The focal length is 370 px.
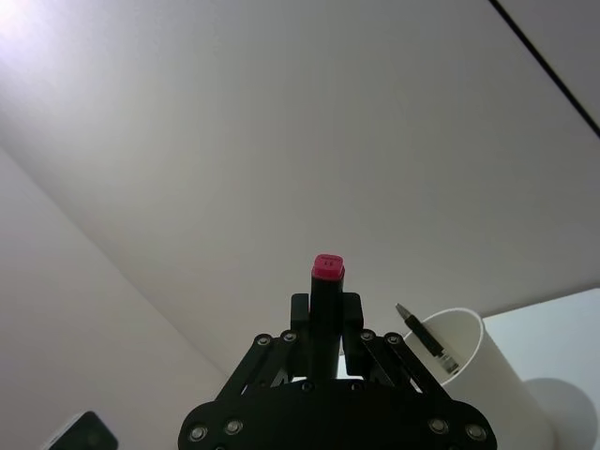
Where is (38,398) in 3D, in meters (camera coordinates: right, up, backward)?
(-0.534, -0.353, -0.740)

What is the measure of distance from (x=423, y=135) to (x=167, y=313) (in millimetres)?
805

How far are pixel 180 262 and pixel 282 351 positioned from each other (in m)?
0.68

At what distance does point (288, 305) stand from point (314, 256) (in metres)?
0.15

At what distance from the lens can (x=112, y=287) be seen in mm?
920

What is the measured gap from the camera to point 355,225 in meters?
0.49

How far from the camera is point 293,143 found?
0.47 meters

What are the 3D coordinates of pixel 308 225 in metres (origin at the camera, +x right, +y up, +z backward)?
(0.010, -0.001, -0.535)

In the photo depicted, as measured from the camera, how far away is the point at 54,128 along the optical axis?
734 millimetres

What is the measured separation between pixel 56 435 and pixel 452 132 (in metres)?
0.43

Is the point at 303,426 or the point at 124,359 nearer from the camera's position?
the point at 303,426

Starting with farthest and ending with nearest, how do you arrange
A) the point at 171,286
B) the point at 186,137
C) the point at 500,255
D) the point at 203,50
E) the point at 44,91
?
the point at 171,286
the point at 44,91
the point at 186,137
the point at 203,50
the point at 500,255

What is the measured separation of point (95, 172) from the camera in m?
0.75

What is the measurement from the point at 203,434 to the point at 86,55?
650 millimetres

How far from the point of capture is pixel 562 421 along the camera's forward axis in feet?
0.96

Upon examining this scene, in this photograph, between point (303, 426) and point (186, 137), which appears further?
point (186, 137)

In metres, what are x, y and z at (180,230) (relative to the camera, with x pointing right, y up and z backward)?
(-0.233, -0.010, -0.707)

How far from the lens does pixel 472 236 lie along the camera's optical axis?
1.373ft

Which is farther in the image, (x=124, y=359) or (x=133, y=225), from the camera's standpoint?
(x=124, y=359)

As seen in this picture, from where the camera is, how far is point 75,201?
85.8 cm

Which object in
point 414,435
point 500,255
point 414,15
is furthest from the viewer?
point 500,255

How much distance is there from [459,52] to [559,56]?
0.08 meters

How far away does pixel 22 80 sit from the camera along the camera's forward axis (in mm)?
699
